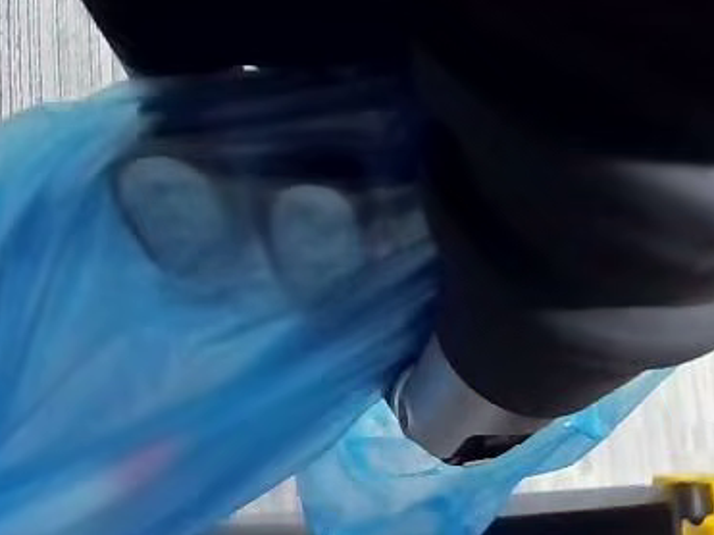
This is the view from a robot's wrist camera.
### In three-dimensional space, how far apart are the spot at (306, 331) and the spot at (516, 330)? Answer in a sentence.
They're about 37 millimetres apart.

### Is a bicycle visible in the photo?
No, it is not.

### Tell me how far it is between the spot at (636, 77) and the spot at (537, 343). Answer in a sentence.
I'd say 37 millimetres.

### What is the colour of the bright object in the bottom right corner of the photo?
The bright object is yellow.

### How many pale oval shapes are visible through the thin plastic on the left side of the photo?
There are two pale oval shapes.

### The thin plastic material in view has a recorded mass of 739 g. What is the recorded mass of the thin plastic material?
739 g

